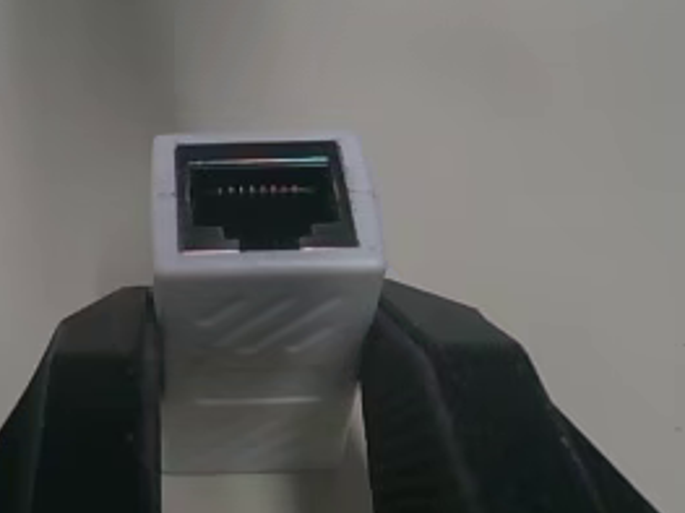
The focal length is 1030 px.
[request] In this picture, how far from the camera is the coupler seen at <266, 253>?
[reply] 8.8 centimetres.
[request] Between the point at <285, 84> and the point at <63, 397>, which is nearer the lens?
[reply] The point at <63, 397>.
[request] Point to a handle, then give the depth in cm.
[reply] Not found.
